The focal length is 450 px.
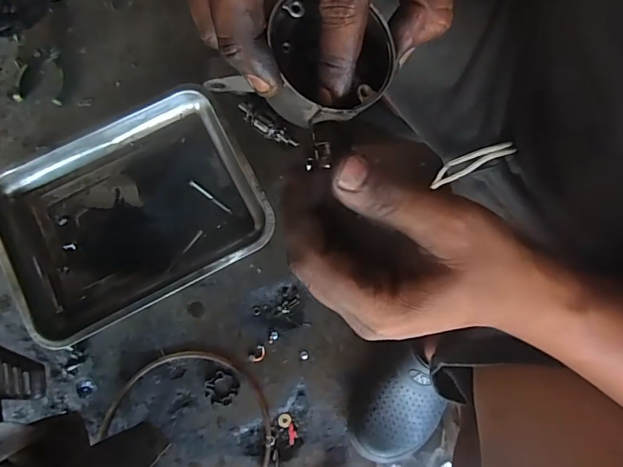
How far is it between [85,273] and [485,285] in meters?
0.571

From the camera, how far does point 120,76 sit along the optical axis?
65.9 cm

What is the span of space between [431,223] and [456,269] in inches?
0.91

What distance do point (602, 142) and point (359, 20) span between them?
0.189 metres

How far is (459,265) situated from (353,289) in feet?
0.152

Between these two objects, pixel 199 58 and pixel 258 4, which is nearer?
pixel 258 4

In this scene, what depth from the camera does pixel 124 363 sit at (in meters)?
0.612

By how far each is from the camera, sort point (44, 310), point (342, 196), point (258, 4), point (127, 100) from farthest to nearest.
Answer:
point (127, 100)
point (44, 310)
point (342, 196)
point (258, 4)

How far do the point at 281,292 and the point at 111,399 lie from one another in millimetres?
263

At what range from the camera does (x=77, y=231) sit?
2.050 ft

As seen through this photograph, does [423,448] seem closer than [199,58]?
Yes

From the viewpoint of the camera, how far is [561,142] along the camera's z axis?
1.004 feet

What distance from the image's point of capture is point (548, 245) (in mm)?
335

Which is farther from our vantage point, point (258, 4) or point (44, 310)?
point (44, 310)

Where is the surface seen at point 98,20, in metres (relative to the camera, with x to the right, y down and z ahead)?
(-0.323, -0.323, 0.650)

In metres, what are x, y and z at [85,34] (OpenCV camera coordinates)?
(-0.341, -0.302, 0.650)

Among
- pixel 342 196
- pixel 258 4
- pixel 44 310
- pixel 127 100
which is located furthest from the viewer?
pixel 127 100

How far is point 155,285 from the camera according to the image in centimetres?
61.1

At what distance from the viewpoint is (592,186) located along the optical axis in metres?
0.293

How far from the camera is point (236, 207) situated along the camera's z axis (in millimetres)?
620

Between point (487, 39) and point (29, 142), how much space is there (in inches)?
24.54

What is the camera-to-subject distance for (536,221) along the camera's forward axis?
13.44 inches

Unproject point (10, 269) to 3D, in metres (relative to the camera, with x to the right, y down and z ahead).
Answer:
(-0.402, 0.047, 0.596)
